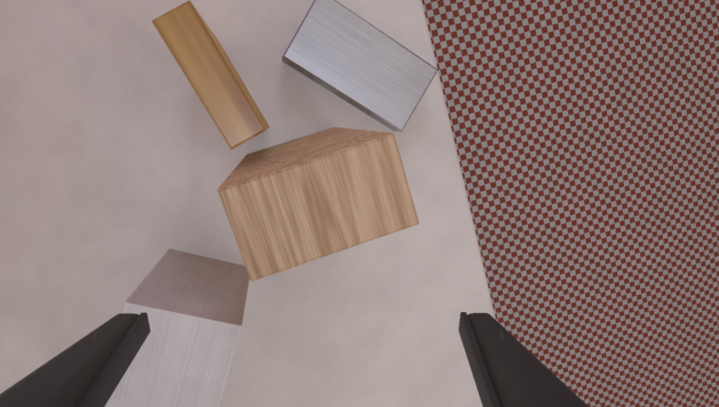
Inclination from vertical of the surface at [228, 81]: 90°
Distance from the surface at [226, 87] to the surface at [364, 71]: 3.9 inches
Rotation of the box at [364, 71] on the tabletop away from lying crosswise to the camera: 31°
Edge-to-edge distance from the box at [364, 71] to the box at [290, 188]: 0.6 inches
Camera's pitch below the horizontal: 76°
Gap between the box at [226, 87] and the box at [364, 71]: 0.9 inches
